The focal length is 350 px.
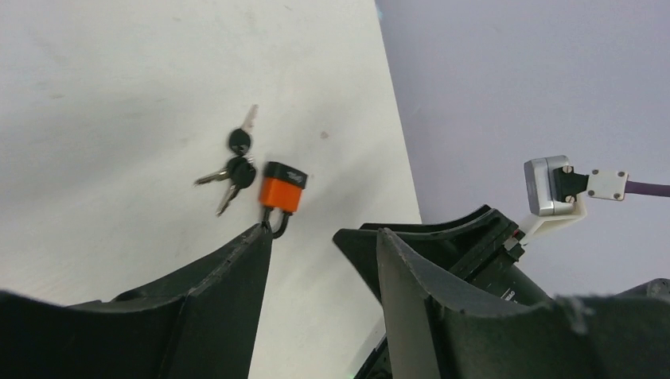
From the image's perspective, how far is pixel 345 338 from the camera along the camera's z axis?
43.7 centimetres

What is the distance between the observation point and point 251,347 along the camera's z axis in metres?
0.12

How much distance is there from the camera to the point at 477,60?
48.3cm

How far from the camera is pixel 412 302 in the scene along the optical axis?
78mm

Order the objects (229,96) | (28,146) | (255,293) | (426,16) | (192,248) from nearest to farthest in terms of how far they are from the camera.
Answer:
(255,293), (28,146), (192,248), (229,96), (426,16)

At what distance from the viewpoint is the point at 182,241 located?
0.27m

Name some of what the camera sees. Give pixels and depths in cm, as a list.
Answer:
- padlock (283, 189): 32.1 cm
- keys (235, 161): 29.7 cm

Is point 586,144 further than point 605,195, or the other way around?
point 586,144

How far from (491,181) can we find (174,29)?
486mm

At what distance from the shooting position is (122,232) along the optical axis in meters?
0.23

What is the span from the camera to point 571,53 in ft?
1.38

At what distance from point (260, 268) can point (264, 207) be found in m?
0.20

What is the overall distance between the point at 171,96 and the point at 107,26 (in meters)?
0.06

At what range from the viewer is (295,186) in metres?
0.33

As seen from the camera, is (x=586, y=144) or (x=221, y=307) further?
(x=586, y=144)

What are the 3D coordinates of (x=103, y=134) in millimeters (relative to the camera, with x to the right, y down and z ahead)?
(-152, -36, 225)

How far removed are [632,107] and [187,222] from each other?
20.05 inches

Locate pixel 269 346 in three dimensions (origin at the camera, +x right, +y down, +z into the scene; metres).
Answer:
(-0.066, 0.157, 0.340)
